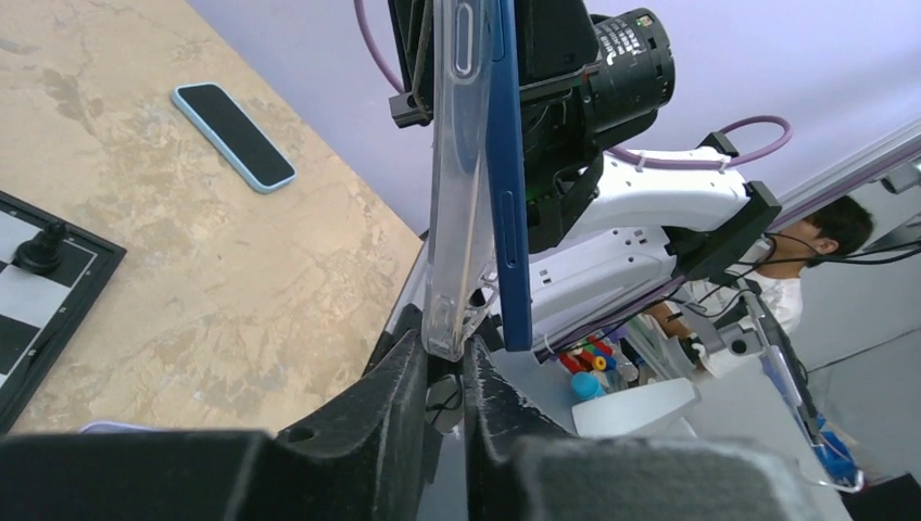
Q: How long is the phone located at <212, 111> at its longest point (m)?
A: 0.155 m
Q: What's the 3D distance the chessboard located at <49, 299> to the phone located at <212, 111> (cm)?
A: 31.4 cm
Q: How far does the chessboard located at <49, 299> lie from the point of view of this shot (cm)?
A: 31.2 cm
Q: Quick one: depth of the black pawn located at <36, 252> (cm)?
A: 31.0 cm
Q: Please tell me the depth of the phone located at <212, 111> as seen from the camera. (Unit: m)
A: 0.549 m
